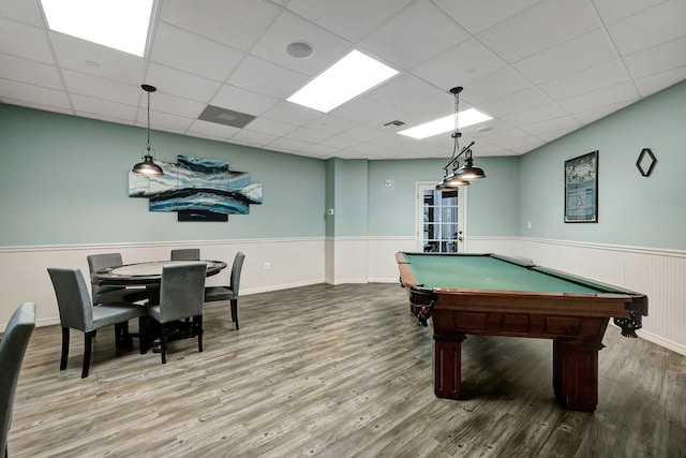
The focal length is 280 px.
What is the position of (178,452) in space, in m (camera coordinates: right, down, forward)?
(-0.94, 1.28, 1.62)

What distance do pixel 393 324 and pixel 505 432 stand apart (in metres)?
1.92

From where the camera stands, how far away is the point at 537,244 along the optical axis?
5430 millimetres

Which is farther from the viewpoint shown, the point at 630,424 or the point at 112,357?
the point at 112,357

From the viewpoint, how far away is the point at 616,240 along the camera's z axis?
3.70 m

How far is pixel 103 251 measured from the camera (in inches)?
161

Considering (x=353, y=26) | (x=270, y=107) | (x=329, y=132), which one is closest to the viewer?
(x=353, y=26)

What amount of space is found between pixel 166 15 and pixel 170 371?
9.33ft

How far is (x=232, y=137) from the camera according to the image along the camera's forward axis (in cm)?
480

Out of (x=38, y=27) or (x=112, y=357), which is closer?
(x=38, y=27)

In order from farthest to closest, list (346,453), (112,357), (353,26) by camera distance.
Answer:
(112,357) → (353,26) → (346,453)

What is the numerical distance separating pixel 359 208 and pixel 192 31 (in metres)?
4.54

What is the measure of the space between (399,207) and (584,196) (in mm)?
3195

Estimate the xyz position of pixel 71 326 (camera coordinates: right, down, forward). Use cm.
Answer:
(-237, 85, 246)

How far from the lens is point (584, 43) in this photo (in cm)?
227

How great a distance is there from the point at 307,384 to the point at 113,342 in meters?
2.36

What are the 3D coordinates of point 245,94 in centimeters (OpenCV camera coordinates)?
(-111, -153, 322)

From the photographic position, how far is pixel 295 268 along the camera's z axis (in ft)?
19.6

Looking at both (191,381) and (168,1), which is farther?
(191,381)

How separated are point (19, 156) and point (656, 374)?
723 cm

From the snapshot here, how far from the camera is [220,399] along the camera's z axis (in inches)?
83.0

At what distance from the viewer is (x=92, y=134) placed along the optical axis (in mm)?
3980

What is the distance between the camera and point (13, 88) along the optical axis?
3.07m
